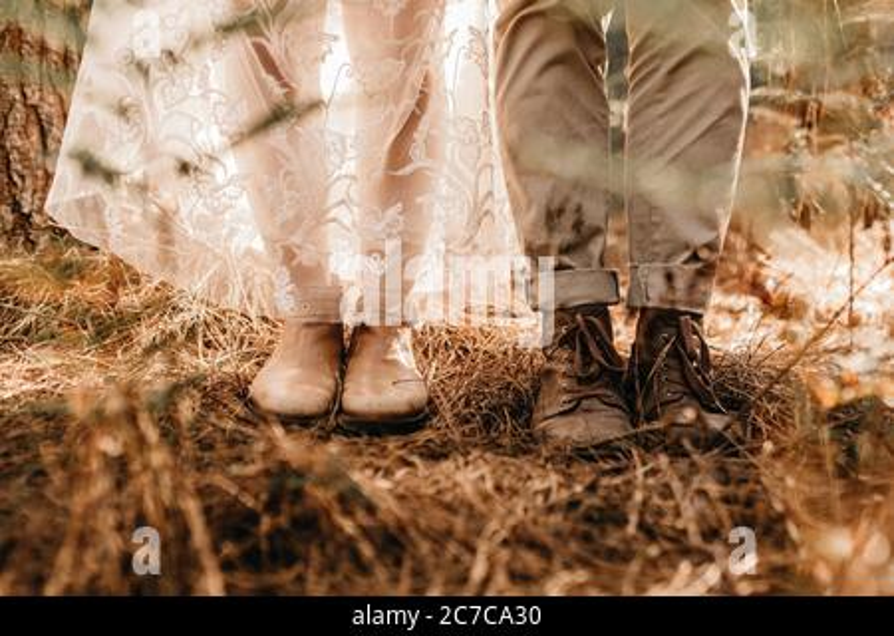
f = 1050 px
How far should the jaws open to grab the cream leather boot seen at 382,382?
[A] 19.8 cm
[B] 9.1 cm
B
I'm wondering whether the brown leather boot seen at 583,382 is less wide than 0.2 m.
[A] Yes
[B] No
A
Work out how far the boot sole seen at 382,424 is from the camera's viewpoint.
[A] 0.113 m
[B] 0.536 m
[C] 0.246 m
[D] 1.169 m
D
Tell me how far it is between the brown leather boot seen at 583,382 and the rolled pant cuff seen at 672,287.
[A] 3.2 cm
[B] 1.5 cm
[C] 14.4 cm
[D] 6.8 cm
C
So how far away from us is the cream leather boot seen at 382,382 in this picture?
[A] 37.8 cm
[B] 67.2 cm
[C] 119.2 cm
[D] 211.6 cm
C
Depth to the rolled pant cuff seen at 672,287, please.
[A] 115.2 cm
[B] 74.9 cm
A
